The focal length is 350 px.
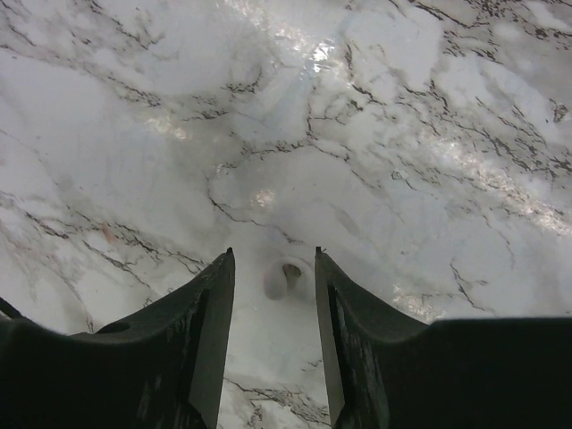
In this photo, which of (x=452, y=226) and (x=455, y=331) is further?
(x=452, y=226)

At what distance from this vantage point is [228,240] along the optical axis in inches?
7.40

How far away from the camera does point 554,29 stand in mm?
139

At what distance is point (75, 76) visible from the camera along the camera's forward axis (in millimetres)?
183

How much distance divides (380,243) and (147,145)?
0.131 m

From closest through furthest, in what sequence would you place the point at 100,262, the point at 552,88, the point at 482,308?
the point at 552,88, the point at 482,308, the point at 100,262

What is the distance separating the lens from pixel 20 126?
0.196m

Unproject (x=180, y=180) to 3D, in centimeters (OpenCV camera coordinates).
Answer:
(-5.7, -1.9, 18.5)

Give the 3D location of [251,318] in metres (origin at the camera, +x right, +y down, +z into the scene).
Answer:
(-0.021, 0.057, 0.197)

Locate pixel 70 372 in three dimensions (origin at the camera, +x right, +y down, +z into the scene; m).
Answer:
(-0.028, 0.020, 0.044)

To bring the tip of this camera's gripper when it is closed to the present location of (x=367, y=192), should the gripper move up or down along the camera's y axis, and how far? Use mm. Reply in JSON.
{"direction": "up", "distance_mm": 31}

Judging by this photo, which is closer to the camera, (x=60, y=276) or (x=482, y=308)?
(x=482, y=308)

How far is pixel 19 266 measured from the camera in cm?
22.0

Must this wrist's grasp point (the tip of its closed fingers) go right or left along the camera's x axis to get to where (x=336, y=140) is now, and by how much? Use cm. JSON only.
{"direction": "right", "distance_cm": 2.9}

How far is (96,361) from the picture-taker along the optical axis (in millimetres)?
46

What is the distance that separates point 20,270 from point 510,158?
28.4cm

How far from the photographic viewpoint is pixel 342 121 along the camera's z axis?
16.3 centimetres

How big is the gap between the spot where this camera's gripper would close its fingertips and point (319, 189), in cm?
4.6

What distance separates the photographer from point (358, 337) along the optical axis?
6.6cm

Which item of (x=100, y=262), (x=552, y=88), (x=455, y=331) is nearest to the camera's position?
(x=455, y=331)

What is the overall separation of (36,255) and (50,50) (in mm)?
120

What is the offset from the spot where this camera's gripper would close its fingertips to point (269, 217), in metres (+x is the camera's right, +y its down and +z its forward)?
(-0.004, -0.019, 0.032)

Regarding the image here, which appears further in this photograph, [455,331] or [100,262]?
[100,262]

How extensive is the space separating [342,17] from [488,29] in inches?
2.38

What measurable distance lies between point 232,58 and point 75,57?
0.282 ft

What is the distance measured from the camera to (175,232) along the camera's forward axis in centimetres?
19.3

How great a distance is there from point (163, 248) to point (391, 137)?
0.135 metres
